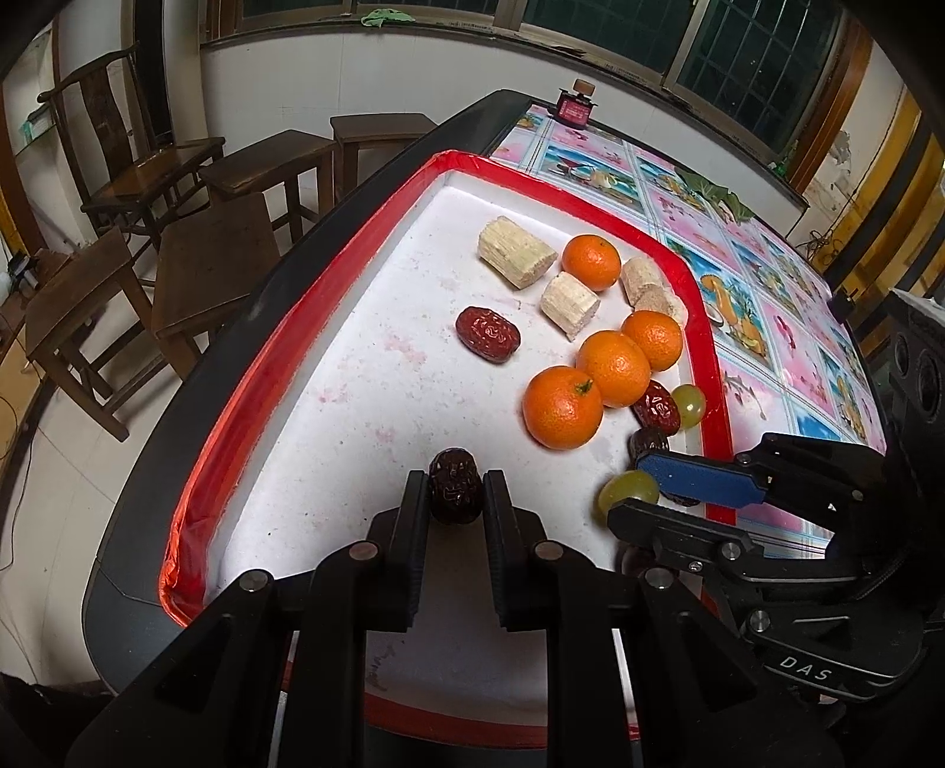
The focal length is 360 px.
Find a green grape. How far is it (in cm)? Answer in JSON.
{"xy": [690, 401], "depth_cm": 16.2}
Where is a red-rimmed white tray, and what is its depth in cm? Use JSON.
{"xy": [362, 385], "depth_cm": 14.6}
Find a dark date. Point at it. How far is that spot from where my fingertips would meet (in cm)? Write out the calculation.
Where the fingertips would meet: at (454, 482), depth ≈ 13.1 cm
Dark date: at (454, 475), depth ≈ 11.7 cm
Ahead = object depth − fingertip depth = 11.7 − 13.1 = -1.4 cm
Right of the fingertips ≈ 0.0 cm
Down from the fingertips ≈ -0.6 cm
Total distance = √(ahead² + right² + down²) = √((-1.4)² + 0.0² + (-0.6)²) = 1.5 cm
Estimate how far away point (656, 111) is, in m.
0.859
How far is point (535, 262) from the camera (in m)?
0.172
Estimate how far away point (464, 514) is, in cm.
11.5
